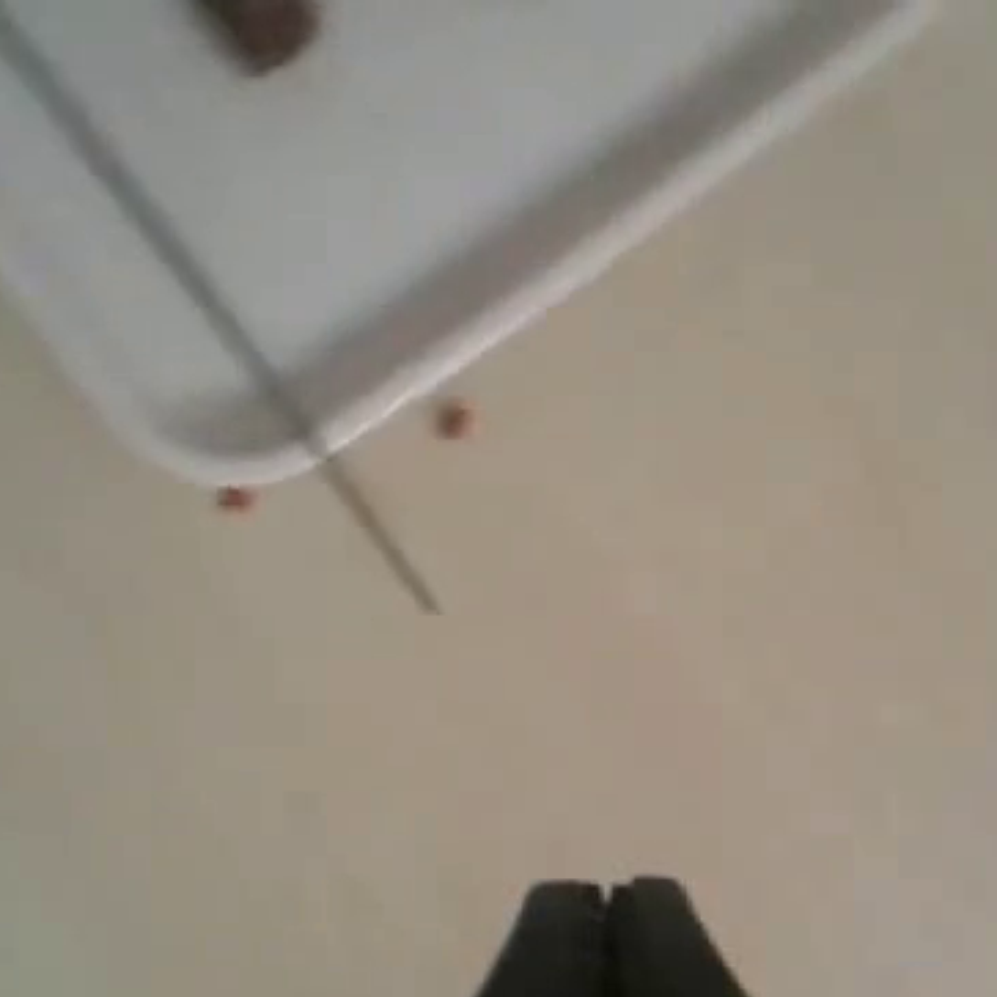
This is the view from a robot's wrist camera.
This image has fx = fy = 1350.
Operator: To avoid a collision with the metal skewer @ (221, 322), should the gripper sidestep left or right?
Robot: Right.
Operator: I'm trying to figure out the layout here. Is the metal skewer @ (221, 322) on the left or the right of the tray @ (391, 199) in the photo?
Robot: Left.
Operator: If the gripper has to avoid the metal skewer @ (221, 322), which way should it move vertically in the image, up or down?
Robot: Down.
